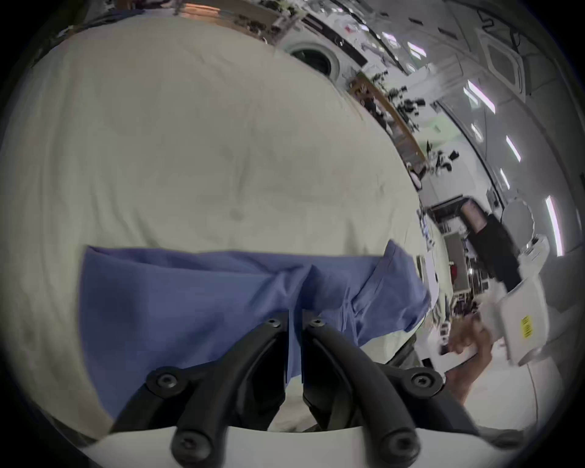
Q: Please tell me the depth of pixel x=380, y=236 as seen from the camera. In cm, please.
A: I'd estimate 31.2 cm.
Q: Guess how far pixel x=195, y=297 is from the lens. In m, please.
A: Estimated at 0.106 m.
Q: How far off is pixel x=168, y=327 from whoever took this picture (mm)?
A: Looks like 88 mm.
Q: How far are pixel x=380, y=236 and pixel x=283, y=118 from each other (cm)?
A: The distance is about 27.7 cm.
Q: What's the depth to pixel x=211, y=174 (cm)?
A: 14.2 cm, roughly.
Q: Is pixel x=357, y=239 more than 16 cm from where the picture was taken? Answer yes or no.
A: Yes.
